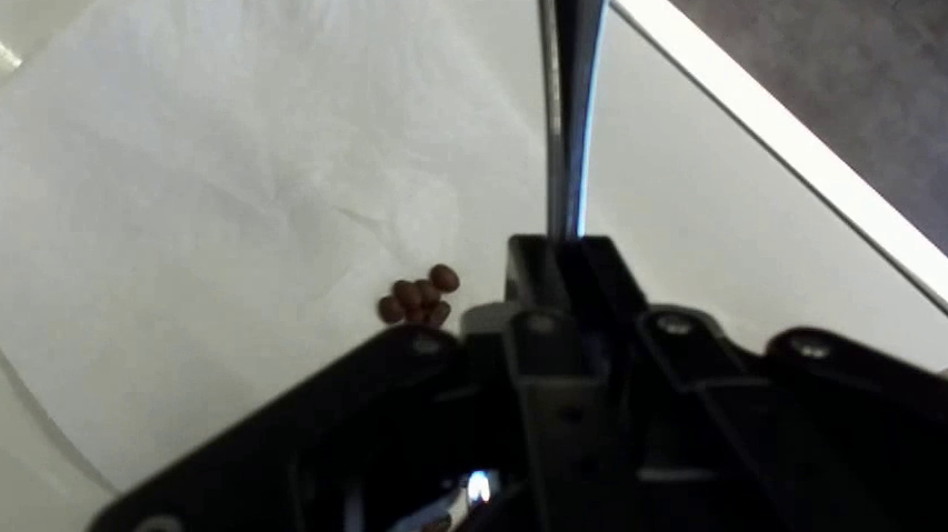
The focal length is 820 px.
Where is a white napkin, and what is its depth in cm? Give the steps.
Pixel: (257, 146)
Edges: (14, 367), (456, 28)
Size in the image = sqrt((456 - 14)^2 + (367 - 28)^2) = 557 px
Real size ≈ 18.5 cm
Distance from the camera = focal length * real size / size in the image = 820 * 18.5 / 557 = 27.2 cm
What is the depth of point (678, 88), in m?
0.294
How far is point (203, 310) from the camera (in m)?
0.272
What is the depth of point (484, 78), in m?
0.284
